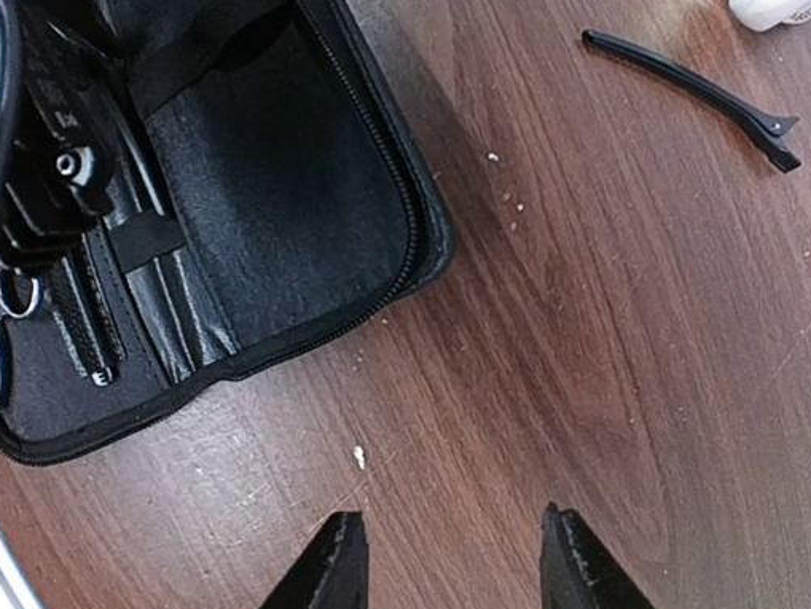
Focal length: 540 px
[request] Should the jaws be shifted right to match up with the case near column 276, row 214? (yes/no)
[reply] No
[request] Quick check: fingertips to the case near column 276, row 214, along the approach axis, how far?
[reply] The case near column 276, row 214: 0.098 meters.
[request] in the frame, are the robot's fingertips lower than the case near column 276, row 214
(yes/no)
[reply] Yes.
